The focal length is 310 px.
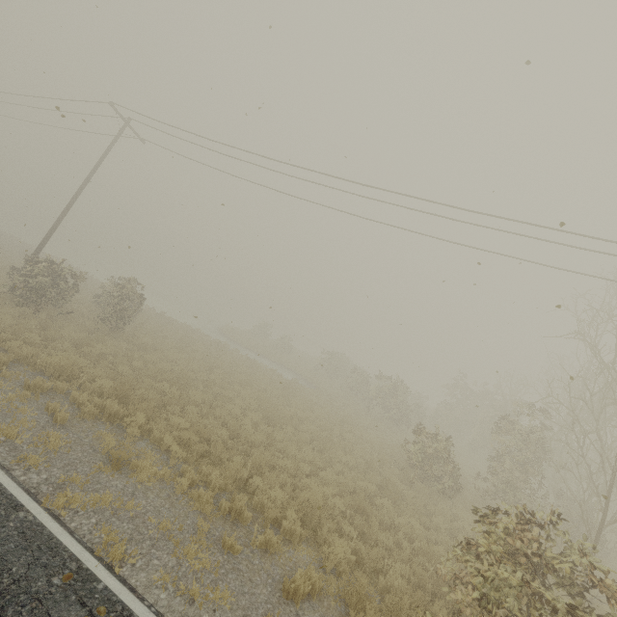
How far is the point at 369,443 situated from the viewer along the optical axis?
16.2 metres

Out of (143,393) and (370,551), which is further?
(143,393)

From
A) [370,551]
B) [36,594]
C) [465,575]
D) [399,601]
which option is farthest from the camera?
[370,551]

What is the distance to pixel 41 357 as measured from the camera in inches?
423

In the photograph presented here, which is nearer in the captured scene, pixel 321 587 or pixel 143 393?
pixel 321 587

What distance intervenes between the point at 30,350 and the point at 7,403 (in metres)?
3.08

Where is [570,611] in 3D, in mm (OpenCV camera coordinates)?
(4090, 4737, 4820)

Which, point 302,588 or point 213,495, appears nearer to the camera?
point 302,588

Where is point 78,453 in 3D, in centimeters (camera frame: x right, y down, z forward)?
(-527, 332, 707)

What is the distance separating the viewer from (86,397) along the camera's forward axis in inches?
355

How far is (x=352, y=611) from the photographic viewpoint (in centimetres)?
538

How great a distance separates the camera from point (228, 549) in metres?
6.15

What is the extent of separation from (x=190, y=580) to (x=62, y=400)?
572 cm

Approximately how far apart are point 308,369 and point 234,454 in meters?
20.4

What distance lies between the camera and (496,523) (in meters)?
6.04

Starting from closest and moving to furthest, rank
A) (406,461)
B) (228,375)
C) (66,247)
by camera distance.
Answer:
(406,461) < (228,375) < (66,247)

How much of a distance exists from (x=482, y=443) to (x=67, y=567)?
25927 mm

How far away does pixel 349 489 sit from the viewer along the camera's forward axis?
1044cm

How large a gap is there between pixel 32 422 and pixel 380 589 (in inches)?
351

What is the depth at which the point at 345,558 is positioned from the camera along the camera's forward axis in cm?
713

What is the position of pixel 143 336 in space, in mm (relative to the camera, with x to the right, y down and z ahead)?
(-9622, 1655, 17953)
